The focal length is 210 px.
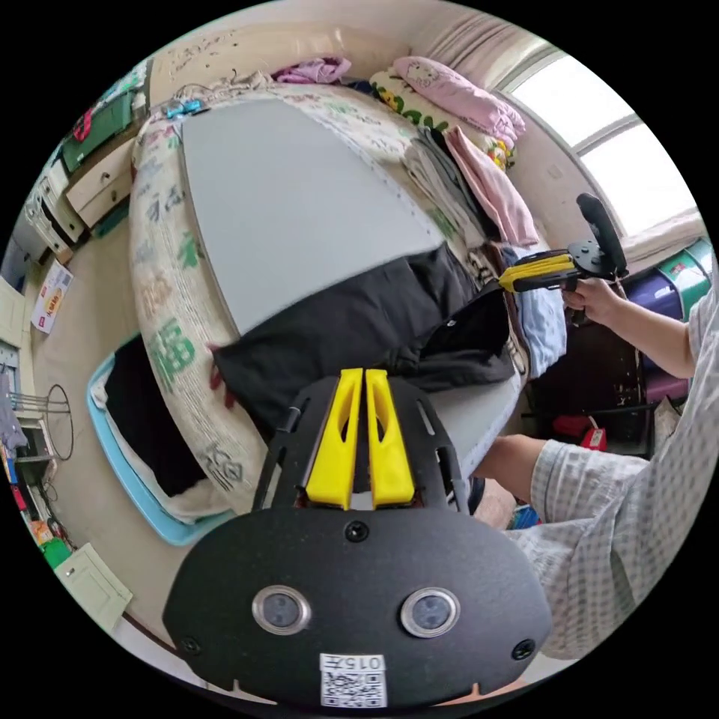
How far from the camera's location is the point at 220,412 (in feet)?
0.838

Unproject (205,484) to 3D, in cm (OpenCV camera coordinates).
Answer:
(-39.9, 30.3, 39.9)

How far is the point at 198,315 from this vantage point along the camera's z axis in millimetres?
262

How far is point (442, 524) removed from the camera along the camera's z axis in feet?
0.151

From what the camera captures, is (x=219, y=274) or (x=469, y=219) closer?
(x=219, y=274)

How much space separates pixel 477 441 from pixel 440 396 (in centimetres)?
15.1

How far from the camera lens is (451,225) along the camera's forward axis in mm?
468

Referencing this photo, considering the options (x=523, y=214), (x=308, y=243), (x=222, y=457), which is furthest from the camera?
(x=523, y=214)

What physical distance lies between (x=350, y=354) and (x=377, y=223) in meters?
0.285

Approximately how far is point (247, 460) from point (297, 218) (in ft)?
1.347

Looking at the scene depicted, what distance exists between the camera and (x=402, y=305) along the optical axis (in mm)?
353

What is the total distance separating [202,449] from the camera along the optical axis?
0.246m

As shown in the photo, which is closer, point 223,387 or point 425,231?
point 223,387

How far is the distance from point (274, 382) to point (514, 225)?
28.08 inches

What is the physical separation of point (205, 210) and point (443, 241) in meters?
0.515

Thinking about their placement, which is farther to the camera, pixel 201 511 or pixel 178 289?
pixel 201 511

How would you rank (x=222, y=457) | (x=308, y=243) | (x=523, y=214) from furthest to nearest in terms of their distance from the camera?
(x=523, y=214)
(x=308, y=243)
(x=222, y=457)

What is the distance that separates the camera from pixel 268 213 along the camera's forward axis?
0.988 ft

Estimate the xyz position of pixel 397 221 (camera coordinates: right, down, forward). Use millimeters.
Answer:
(80, -318, 391)

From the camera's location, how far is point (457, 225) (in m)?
0.463

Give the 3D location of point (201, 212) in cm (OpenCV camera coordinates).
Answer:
(-30.3, -29.4, 26.1)

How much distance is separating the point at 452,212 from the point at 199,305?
0.629 metres

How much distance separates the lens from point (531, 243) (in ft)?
1.543
